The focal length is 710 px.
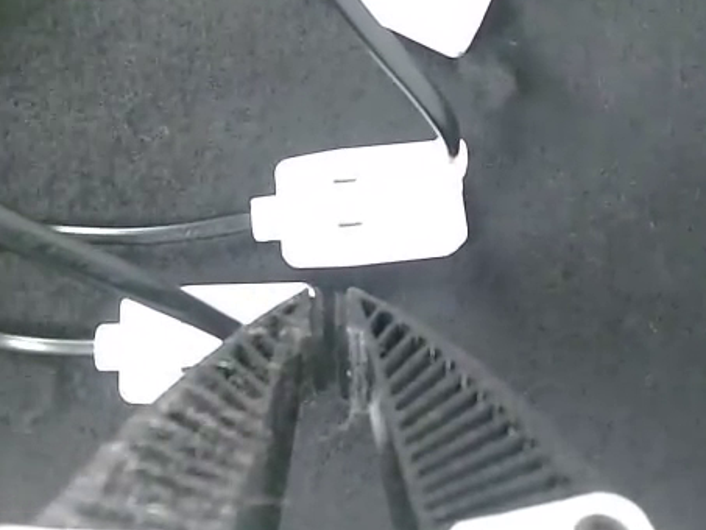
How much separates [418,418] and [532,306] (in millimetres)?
105

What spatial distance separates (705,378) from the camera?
195mm

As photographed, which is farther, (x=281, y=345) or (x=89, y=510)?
(x=281, y=345)

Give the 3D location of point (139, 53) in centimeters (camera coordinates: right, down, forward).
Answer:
(-6.0, -6.0, 20.0)

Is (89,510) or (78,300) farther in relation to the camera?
(78,300)

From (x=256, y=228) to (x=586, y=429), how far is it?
10.5 centimetres

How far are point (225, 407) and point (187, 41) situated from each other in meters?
0.133

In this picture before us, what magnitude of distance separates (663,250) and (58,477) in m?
0.174

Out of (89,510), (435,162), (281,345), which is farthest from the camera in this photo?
(435,162)

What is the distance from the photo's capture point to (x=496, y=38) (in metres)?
0.201

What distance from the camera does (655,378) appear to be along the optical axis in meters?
0.195

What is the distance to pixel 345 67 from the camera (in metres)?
0.200

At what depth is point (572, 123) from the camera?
0.200 m

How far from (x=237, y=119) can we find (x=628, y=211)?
0.114 meters

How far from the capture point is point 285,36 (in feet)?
0.658

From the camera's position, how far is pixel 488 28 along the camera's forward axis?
202 mm

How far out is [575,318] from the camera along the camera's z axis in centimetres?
19.6

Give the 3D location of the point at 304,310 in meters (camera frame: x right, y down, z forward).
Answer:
(-0.009, 0.008, 0.127)

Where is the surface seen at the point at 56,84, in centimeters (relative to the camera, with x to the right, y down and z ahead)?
(-8.2, -5.0, 19.9)

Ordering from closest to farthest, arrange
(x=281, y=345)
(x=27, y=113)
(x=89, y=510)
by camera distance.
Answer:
(x=89, y=510) < (x=281, y=345) < (x=27, y=113)

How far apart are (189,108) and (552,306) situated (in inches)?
4.56

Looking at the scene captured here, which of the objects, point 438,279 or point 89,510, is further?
point 438,279

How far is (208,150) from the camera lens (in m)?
0.198
